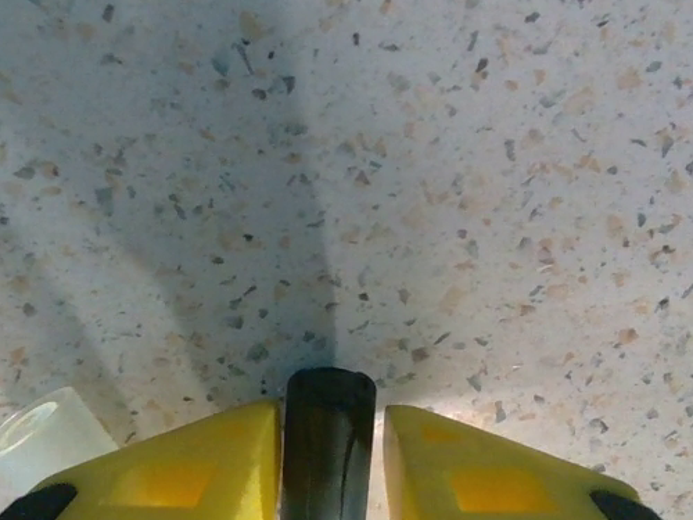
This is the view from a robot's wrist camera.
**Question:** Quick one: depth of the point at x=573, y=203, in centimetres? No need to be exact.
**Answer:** 9 centimetres

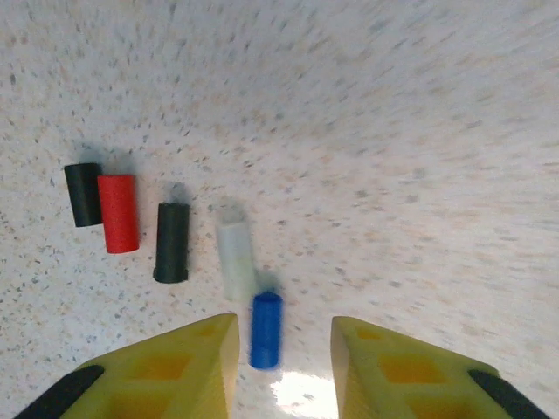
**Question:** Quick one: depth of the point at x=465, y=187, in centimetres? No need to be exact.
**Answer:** 15 centimetres

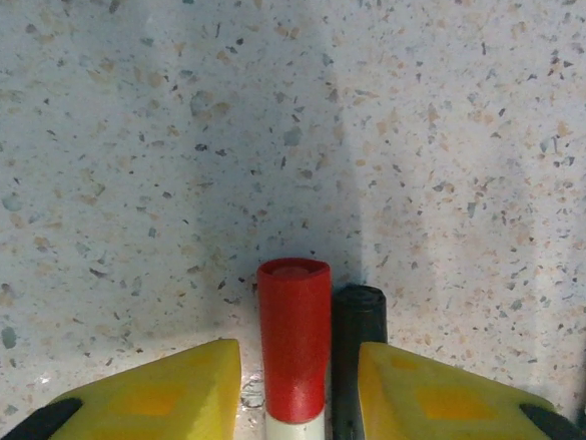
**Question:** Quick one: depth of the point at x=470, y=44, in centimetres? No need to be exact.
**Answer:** 10 centimetres

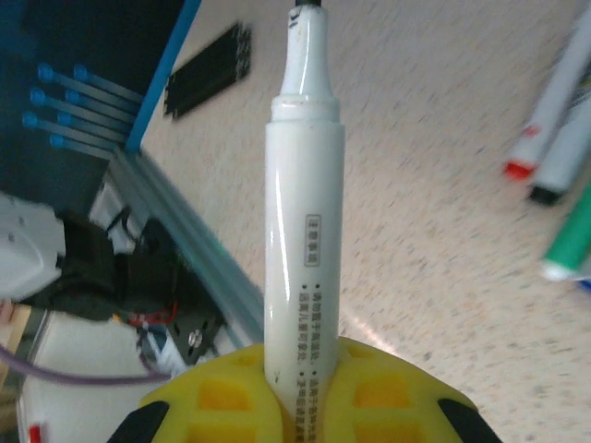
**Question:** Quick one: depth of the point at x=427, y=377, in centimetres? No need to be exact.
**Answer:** 7 centimetres

